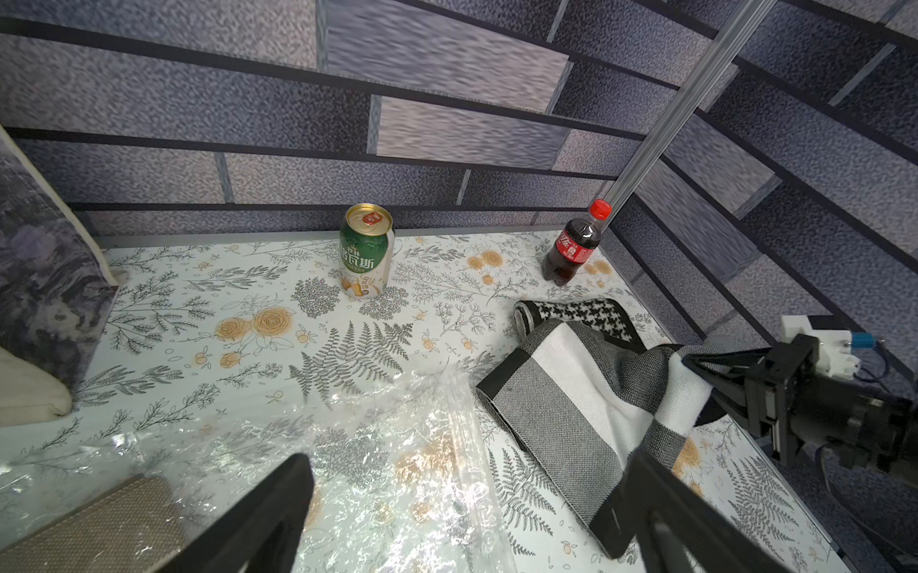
the green can measured width = 6.1 cm
the houndstooth cloth at pixel x=588, y=398 or the cola bottle in front = the houndstooth cloth
the cola bottle width (real) = 5.9 cm
physical length of the green can = 11.7 cm
